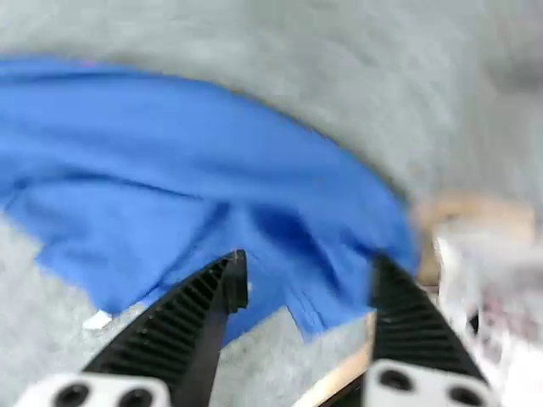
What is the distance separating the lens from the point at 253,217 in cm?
27.0

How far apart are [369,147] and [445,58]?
0.076 metres

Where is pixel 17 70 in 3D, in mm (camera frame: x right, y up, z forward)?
(-161, 85, 255)

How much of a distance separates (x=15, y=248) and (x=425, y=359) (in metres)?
0.277

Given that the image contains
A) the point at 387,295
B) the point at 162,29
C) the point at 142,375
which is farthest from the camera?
the point at 162,29

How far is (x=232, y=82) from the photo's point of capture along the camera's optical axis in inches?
10.14

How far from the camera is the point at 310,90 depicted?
0.850 feet

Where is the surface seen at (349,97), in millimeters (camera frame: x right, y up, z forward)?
(59, 69, 260)

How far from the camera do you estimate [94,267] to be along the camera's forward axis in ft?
0.892

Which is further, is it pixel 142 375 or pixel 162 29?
pixel 162 29

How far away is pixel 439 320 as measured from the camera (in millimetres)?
96

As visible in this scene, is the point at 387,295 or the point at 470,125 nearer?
the point at 387,295

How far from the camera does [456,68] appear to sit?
25.9cm

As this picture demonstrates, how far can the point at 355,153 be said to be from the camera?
265mm

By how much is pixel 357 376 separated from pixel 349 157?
162 mm

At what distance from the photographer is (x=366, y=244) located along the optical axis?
273 mm

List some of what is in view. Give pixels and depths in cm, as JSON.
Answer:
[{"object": "rumpled blue shirt", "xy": [170, 177], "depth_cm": 26.5}]

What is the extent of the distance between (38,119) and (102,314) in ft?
0.462
